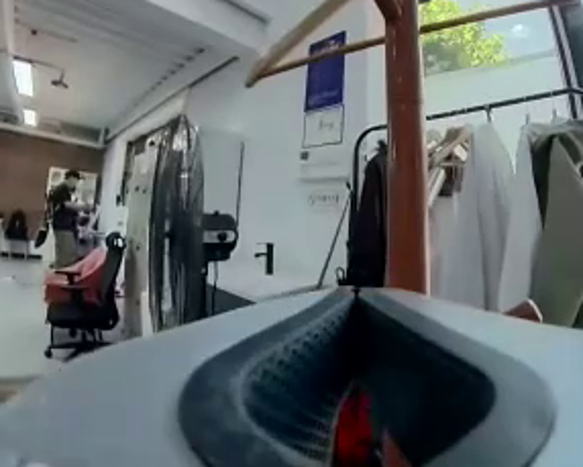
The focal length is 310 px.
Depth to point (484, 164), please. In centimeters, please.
About 78.7 centimeters
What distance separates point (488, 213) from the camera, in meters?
About 0.773 meters
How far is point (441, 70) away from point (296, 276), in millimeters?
About 1385 millimeters
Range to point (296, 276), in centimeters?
About 171.8 centimeters
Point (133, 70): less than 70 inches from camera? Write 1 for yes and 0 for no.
0
